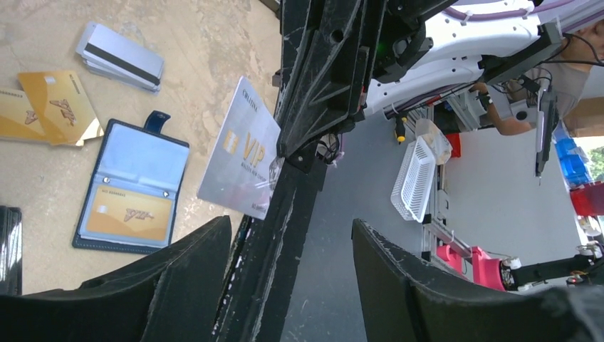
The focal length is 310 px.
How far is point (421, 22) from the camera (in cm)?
28.7
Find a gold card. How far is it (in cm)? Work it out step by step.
Position in the image: (53, 88)
Edges: (45, 72), (78, 141)
Span in pixels = sqrt((78 - 45)^2 + (141 - 72)^2) = 76 px
True span ≈ 8.5 cm
Distance from the camera = focal length * true span / span in pixels = 310 * 8.5 / 76 = 34.7 cm
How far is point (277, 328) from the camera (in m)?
0.463
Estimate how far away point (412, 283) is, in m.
0.071
